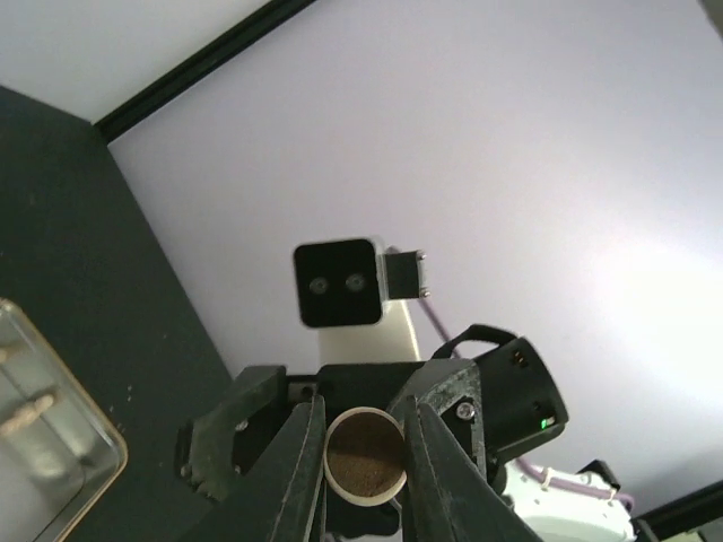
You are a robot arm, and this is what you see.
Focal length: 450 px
Determine the distance from the point at (382,261) to the point at (434,215). Give it in centimeters. 54.3
What is the depth value of the point at (670,369) (centimeters)? 68.2
If I'm looking through this camera, how far away is the point at (434,215) (centimeters)? 72.9
Give me the range from the camera to the point at (25,113). Give it in centimeters. 60.9
Depth-wise, the point at (382,261) or the point at (633,151): which comes first? point at (382,261)
